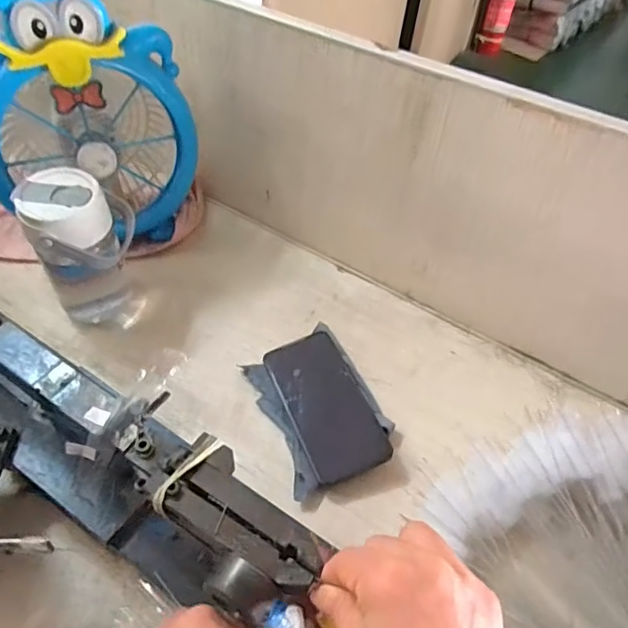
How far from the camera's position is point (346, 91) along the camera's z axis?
55.1 centimetres

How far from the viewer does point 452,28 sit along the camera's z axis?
2.506 metres

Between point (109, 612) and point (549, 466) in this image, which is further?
point (549, 466)

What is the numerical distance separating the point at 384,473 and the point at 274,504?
0.351ft

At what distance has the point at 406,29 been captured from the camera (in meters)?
2.118

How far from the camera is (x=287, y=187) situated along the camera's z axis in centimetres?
68.0

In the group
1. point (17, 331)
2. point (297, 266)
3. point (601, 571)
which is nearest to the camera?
point (17, 331)

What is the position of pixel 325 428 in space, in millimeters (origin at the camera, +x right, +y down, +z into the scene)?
(11, 112, 525)

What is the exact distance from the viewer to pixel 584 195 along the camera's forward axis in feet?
1.575

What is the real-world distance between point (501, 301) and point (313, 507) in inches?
11.94

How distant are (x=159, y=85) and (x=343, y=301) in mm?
318

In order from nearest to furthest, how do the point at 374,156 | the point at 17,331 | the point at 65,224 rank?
the point at 17,331
the point at 65,224
the point at 374,156

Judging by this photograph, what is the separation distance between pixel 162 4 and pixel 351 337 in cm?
42.3

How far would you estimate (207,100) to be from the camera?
66.3cm

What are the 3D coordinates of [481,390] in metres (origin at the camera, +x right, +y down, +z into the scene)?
(0.182, 0.083, 0.589)

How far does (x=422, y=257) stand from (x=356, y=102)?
18.4cm

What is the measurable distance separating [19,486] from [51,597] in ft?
0.357

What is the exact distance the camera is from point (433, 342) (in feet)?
2.061

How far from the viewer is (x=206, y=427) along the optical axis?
1.776ft

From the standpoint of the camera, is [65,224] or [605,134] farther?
[65,224]

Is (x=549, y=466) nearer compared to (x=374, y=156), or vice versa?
(x=549, y=466)

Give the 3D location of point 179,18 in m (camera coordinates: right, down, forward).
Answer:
(-0.148, -0.325, 0.604)

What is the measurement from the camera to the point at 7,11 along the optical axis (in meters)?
0.485
